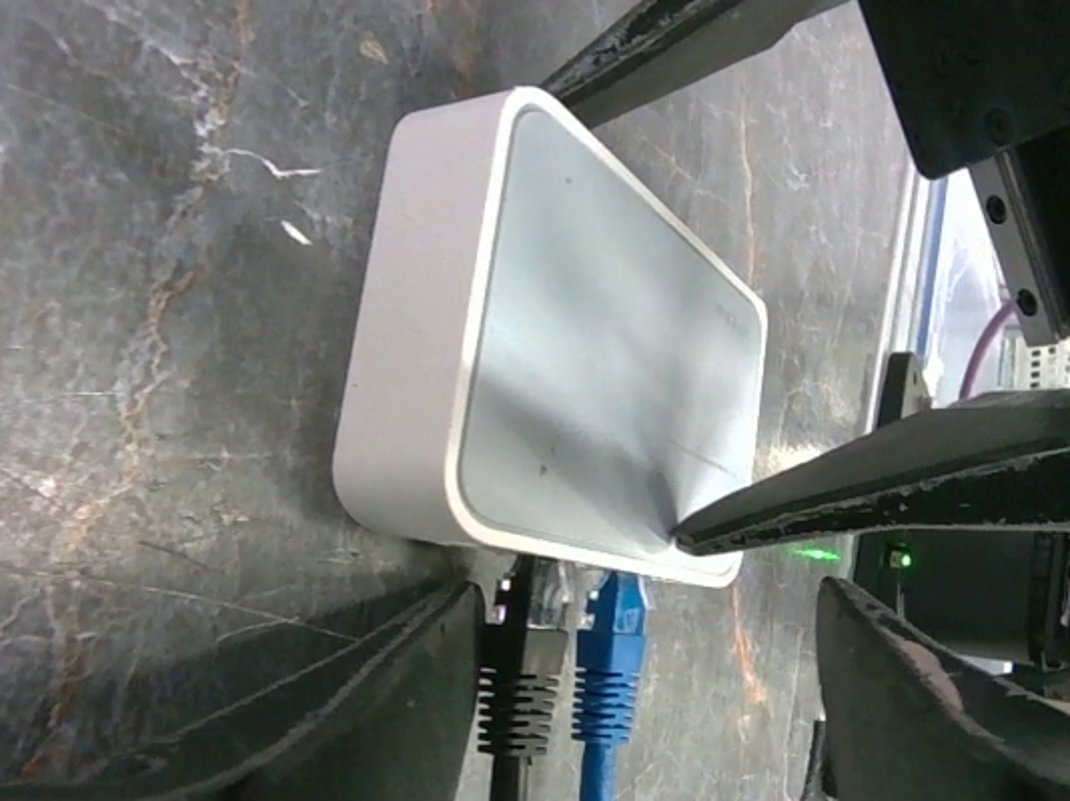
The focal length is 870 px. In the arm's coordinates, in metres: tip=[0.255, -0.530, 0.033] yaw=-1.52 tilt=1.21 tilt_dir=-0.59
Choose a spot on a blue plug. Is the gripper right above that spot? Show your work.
Blue plug: at (610, 649)
Where the gripper would land: (567, 585)
Offset right in the picture ≈ 0.002 m
Offset up in the picture ≈ -0.011 m
Picture right, in the arm's axes = (cos(yaw), sin(yaw)) = (cos(-1.52), sin(-1.52)) = (0.051, -0.999)
Picture up, in the arm's axes = (-sin(yaw), cos(yaw)) = (0.999, 0.051)
Move = offset right × picture right + offset up × picture up = 0.002 × (0.051, -0.999) + (-0.011) × (0.999, 0.051) = (-0.011, -0.003) m
Goal = tip + move = (0.255, -0.530) + (-0.011, -0.003) = (0.244, -0.533) m
Distance to move = √((-0.011)² + (-0.003)²) = 0.011 m
Lined up (within 0.02 m)? 0.011 < 0.02, so yes
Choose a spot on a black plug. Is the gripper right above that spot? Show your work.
Black plug: at (517, 673)
Where the gripper would land: (567, 585)
Offset right in the picture ≈ -0.018 m
Offset up in the picture ≈ -0.012 m
Picture right, in the arm's axes = (cos(yaw), sin(yaw)) = (cos(-1.52), sin(-1.52)) = (0.051, -0.999)
Picture up, in the arm's axes = (-sin(yaw), cos(yaw)) = (0.999, 0.051)
Move = offset right × picture right + offset up × picture up = -0.018 × (0.051, -0.999) + (-0.012) × (0.999, 0.051) = (-0.013, 0.017) m
Goal = tip + move = (0.255, -0.530) + (-0.013, 0.017) = (0.242, -0.513) m
Distance to move = √((-0.013)² + 0.017²) = 0.021 m
Lined up (within 0.02 m)? 0.021 ≥ 0.02, so no
